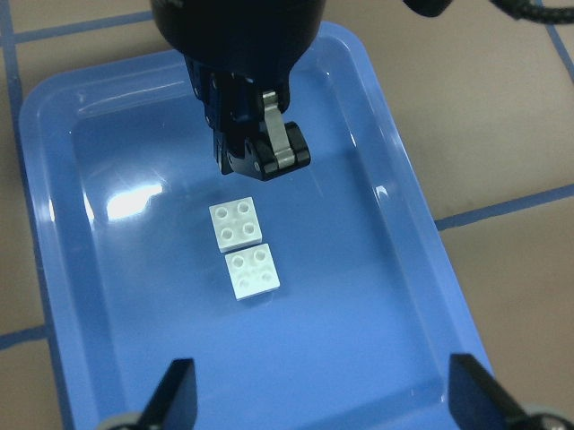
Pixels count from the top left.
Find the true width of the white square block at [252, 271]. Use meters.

about 0.031 meters

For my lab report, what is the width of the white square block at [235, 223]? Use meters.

about 0.031 meters

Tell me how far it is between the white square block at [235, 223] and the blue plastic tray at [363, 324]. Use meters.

about 0.121 meters

